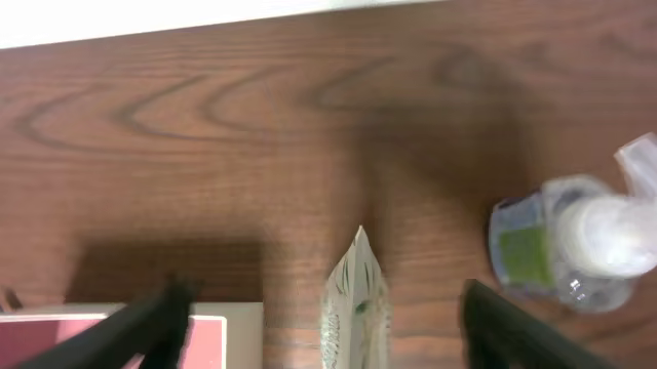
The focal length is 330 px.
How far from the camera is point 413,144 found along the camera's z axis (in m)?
0.319

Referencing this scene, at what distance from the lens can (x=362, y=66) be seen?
0.343 meters

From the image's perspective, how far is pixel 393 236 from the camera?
29.8 centimetres

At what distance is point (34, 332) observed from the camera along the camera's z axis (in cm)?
27.4

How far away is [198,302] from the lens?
0.294 m

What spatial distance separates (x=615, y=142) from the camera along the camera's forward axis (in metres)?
0.304

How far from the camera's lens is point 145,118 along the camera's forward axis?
346mm

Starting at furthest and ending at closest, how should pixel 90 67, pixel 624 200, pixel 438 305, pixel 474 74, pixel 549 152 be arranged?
pixel 90 67 → pixel 474 74 → pixel 549 152 → pixel 438 305 → pixel 624 200

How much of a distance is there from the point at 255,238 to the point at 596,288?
0.812 ft

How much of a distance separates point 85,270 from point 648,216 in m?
0.408

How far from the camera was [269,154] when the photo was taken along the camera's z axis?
1.071 ft

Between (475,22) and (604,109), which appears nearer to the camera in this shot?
(604,109)

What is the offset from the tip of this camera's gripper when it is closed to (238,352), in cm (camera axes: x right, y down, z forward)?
(-5.7, 7.8, 12.5)

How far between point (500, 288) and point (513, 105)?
174 mm

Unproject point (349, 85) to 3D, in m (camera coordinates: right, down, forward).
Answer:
(0.025, -0.099, 0.339)

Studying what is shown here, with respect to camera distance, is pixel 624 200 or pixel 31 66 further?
pixel 31 66

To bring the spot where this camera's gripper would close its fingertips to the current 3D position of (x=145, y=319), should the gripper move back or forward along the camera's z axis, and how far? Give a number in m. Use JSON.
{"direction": "back", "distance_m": 0.024}

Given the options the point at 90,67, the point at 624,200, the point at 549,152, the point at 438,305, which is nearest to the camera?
the point at 624,200

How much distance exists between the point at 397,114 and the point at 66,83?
362 mm

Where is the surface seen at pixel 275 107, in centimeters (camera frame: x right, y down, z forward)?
(-5.1, -7.7, 33.9)

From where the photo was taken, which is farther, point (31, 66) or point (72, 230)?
point (31, 66)

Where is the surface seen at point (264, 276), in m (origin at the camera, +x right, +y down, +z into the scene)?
(-0.055, 0.084, 0.297)

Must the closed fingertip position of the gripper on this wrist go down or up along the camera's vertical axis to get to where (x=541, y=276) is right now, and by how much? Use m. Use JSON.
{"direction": "down", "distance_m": 0.022}

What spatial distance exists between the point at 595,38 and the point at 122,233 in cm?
50.6

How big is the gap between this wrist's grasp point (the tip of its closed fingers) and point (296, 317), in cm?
21.0

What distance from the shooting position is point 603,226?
0.165m

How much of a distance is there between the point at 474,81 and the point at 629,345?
0.258 meters
